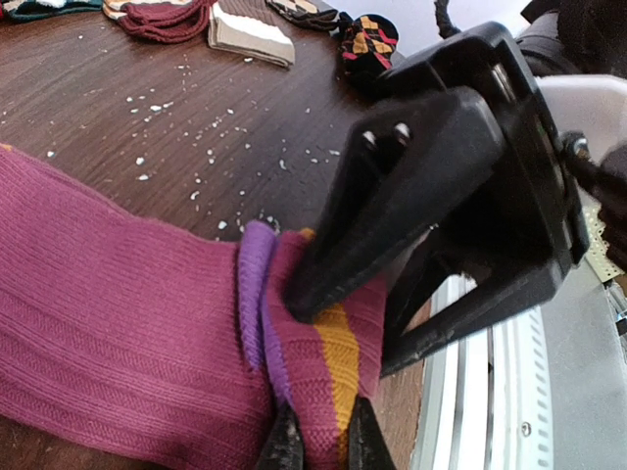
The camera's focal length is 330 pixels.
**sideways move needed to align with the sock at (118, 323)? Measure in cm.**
left by 6.0 centimeters

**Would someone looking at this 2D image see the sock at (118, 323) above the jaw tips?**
yes

